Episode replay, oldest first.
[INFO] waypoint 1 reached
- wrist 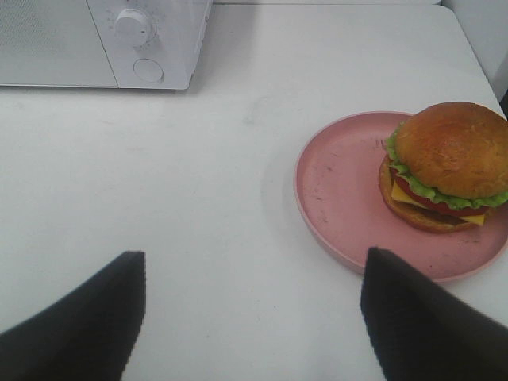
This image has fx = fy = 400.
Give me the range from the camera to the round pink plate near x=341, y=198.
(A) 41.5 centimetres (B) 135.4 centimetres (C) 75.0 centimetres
A

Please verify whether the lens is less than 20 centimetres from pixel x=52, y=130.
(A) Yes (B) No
B

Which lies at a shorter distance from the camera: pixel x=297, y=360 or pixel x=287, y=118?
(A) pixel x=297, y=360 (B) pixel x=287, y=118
A

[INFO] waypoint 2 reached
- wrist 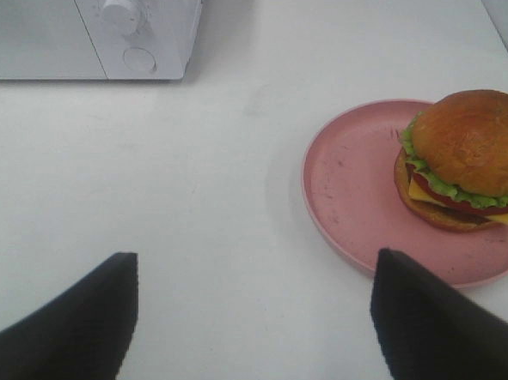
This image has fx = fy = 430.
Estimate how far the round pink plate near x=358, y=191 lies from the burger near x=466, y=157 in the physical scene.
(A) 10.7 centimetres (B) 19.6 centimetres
A

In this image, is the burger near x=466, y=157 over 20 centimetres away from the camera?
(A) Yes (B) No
A

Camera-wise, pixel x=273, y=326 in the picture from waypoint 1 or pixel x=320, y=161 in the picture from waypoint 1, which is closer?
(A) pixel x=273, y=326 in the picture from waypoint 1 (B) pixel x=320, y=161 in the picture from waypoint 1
A

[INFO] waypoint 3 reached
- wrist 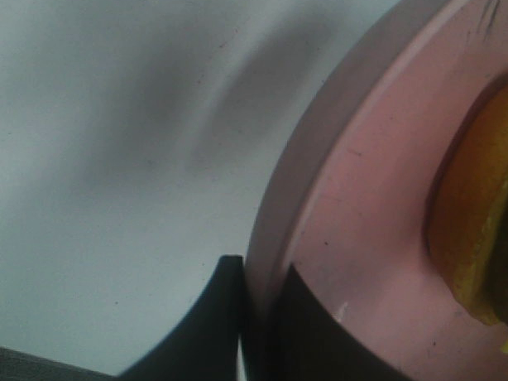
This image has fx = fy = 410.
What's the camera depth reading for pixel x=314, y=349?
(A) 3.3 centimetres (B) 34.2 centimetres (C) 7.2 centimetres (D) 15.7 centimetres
C

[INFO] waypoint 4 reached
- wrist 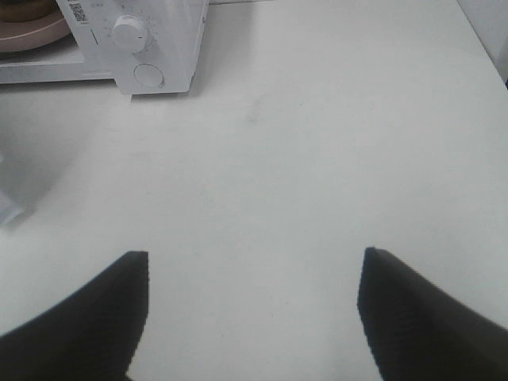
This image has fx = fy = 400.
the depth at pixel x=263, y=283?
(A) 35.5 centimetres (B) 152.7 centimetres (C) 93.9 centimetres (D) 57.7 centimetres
A

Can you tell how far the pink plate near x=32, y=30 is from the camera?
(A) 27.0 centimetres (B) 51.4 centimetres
B

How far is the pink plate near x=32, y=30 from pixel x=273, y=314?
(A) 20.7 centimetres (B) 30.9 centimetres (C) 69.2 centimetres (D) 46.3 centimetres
D

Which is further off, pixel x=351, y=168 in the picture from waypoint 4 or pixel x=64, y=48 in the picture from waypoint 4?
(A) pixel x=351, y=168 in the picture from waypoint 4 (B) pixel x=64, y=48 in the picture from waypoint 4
B

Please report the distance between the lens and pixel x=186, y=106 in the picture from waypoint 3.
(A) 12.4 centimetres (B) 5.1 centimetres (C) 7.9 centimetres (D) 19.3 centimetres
D

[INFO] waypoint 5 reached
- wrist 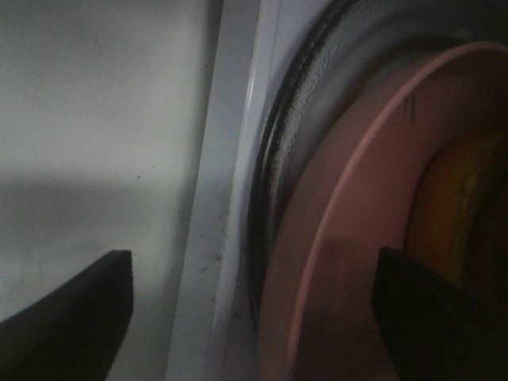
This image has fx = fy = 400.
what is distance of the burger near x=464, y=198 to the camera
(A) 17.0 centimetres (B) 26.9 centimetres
A

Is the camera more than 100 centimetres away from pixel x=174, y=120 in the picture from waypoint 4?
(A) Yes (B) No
B

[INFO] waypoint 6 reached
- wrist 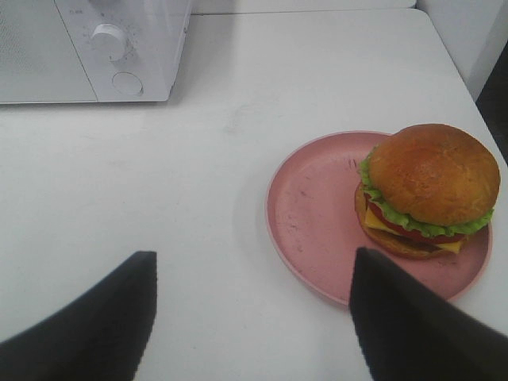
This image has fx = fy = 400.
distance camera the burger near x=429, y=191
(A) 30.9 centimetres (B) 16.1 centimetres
A

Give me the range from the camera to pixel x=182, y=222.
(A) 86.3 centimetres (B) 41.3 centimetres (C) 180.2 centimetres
B

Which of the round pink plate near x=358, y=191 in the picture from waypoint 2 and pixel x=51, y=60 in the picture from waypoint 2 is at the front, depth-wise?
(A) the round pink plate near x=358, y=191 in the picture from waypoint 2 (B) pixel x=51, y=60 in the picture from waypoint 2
A

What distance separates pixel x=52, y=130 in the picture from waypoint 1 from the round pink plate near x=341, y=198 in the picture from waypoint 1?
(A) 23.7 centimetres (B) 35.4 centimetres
B

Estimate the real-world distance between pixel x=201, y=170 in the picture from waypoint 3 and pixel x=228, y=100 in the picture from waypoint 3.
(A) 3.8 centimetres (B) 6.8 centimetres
A

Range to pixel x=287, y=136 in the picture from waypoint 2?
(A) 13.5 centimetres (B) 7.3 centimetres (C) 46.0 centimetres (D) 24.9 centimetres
C

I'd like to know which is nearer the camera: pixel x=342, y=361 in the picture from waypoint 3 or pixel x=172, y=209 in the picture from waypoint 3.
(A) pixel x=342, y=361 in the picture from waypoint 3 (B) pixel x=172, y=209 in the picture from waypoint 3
A

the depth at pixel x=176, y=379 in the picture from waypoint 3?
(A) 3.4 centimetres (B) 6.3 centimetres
B

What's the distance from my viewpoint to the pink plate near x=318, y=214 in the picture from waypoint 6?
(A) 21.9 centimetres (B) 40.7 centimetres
B

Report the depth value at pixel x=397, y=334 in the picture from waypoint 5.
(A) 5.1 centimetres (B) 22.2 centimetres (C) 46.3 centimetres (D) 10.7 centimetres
D

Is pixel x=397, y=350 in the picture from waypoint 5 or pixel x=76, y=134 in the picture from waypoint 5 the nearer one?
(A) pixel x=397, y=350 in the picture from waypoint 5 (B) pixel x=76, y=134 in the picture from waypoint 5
A

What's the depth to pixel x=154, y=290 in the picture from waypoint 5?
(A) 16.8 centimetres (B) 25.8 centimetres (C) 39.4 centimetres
A

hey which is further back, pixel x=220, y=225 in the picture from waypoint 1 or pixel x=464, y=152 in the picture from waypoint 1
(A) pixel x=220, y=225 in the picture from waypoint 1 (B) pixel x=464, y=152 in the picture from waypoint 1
A

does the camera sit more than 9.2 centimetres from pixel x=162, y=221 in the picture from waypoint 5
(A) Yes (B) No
A

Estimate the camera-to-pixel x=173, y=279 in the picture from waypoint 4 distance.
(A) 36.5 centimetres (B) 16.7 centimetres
A

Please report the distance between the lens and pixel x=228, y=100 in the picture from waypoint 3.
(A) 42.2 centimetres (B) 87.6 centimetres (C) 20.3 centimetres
C

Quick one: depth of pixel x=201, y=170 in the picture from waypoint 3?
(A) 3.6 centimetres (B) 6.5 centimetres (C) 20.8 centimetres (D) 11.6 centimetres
C

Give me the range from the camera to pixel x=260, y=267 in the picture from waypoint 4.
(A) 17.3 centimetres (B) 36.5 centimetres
B

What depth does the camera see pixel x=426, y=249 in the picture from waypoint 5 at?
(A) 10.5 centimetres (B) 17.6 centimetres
B

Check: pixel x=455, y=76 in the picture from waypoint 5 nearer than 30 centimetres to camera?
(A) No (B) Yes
B

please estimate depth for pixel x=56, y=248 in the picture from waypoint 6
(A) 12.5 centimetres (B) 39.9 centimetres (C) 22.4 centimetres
B

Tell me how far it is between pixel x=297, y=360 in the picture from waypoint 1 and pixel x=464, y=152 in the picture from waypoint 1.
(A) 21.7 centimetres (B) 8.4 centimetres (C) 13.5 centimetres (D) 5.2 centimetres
A

